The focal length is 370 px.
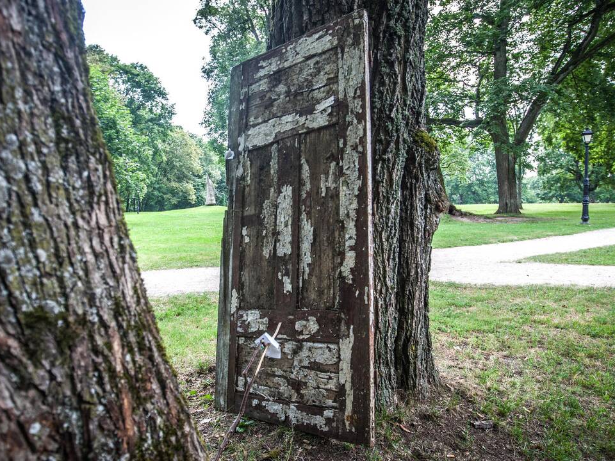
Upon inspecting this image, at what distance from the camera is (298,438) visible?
225cm

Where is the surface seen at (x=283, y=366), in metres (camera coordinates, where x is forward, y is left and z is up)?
(2.30, 0.15, -0.85)

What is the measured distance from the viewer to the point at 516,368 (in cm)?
355

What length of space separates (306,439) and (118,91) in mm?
29107

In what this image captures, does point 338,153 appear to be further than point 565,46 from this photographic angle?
No

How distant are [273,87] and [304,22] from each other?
20.4 inches

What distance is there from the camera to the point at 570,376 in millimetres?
3348

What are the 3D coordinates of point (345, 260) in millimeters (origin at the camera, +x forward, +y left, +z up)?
(2080, -214, -168)

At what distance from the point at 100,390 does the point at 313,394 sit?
1392 millimetres

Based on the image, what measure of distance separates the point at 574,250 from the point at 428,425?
968cm

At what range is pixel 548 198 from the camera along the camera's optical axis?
4699 centimetres

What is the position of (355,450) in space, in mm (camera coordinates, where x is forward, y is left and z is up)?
(2204, -285, -1316)

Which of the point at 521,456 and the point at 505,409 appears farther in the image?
the point at 505,409

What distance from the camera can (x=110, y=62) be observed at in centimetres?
2464

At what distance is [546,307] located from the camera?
5.43 m

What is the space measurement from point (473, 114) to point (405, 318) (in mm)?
15724

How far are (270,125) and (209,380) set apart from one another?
226 cm

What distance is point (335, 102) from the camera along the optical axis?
2.15 m

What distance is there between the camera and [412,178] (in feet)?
9.00

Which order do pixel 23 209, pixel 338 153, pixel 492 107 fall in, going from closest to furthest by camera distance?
pixel 23 209
pixel 338 153
pixel 492 107

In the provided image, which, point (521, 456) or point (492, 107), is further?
point (492, 107)

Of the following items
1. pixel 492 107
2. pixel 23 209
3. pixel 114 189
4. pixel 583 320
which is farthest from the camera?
pixel 492 107

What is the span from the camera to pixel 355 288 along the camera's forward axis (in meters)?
2.04
